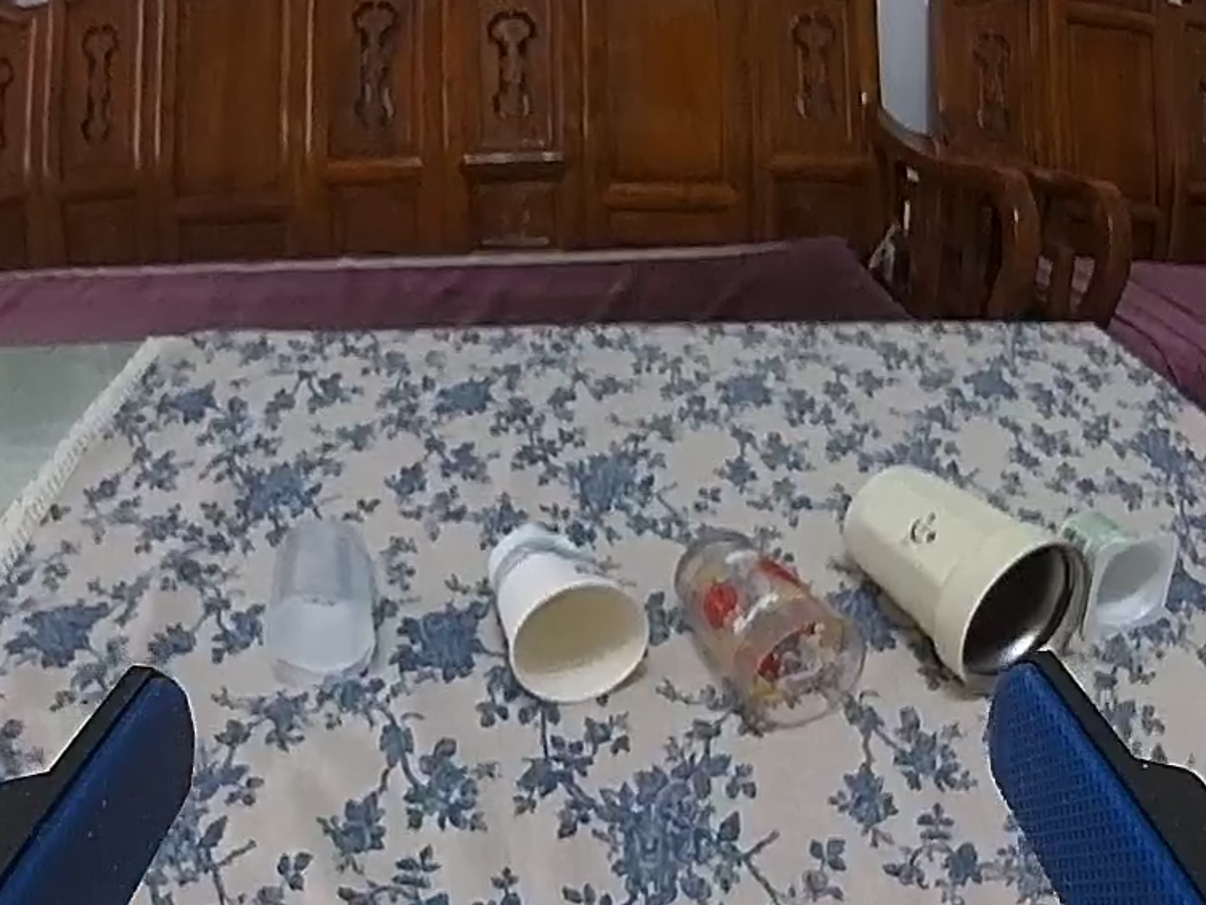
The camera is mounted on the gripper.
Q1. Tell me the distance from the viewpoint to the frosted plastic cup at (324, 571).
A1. 51 centimetres

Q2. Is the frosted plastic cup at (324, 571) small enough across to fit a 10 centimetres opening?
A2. yes

